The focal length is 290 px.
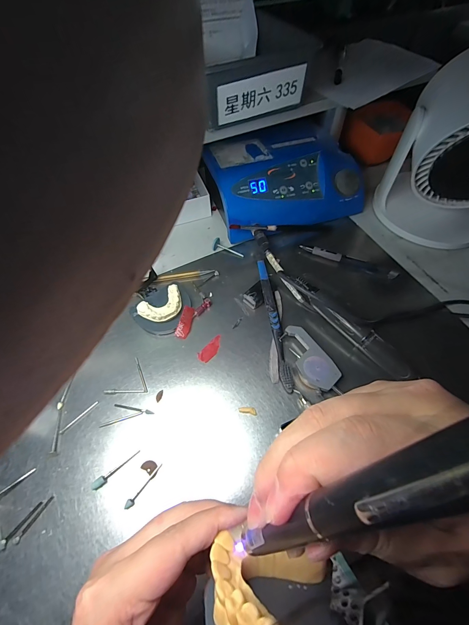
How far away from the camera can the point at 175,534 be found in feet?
0.488

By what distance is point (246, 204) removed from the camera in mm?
397

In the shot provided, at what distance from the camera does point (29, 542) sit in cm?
24.3

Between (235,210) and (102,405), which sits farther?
(235,210)

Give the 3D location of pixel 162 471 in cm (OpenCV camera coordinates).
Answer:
(-6.8, 15.0, 27.1)

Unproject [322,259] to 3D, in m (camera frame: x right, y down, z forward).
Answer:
(0.126, -0.075, 0.413)

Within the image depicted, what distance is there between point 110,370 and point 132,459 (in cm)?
10.1

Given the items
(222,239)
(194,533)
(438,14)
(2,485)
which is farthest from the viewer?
(438,14)

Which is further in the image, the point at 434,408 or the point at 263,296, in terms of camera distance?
the point at 263,296

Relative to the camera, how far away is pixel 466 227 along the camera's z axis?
17.01 inches

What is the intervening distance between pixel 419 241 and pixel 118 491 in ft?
1.622

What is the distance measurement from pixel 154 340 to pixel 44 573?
0.217 metres

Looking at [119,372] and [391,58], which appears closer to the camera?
[119,372]

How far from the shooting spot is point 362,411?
0.114 m

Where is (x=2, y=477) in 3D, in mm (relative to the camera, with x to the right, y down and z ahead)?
(-216, 154, 268)

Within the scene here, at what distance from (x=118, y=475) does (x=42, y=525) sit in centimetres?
6.9

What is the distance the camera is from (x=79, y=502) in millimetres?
258

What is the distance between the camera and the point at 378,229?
44.7 centimetres

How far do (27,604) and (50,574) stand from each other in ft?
0.067

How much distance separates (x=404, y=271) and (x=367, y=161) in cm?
24.8

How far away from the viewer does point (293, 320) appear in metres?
0.357

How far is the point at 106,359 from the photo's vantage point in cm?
33.5

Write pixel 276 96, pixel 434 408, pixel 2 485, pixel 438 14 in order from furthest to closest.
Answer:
1. pixel 438 14
2. pixel 276 96
3. pixel 2 485
4. pixel 434 408
